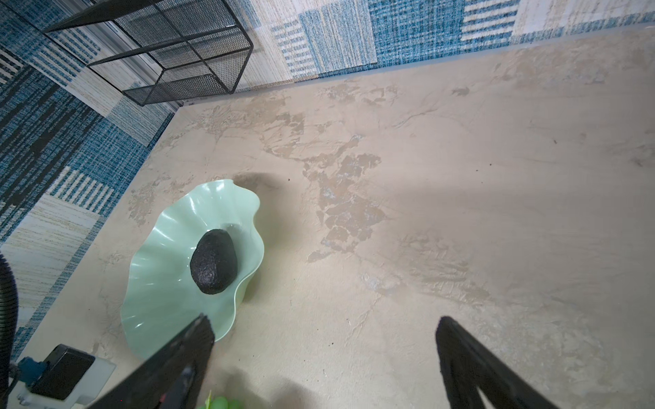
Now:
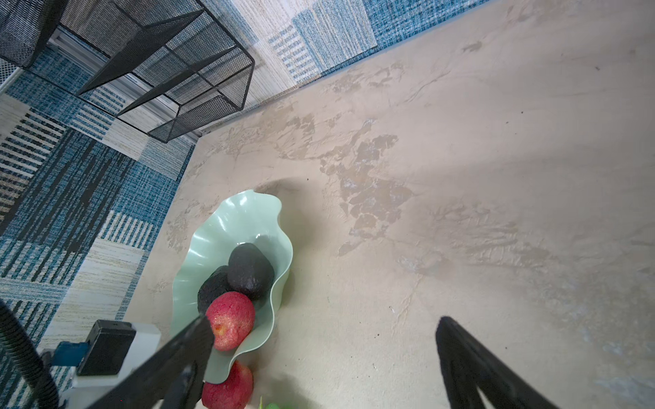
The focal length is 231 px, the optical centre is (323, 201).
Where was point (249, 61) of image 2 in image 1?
[247, 44]
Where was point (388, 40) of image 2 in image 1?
[388, 60]
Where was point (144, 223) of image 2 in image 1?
[104, 186]
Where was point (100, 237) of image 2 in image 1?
[49, 194]
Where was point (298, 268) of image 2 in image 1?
[266, 267]
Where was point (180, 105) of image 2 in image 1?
[164, 69]
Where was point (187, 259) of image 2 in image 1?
[150, 237]
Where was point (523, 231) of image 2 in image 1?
[472, 272]
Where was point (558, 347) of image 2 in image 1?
hidden
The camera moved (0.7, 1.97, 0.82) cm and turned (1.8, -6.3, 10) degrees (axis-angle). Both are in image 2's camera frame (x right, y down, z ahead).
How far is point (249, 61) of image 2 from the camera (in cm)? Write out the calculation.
Same point in image 1: (247, 44)
Lens distortion: small, but non-square pixels can throw off triangulation
Estimated depth ≈ 49.1 cm
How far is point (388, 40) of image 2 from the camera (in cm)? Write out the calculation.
Same point in image 1: (388, 60)
Lens distortion: small, but non-square pixels can throw off triangulation
Estimated depth ≈ 43.3 cm
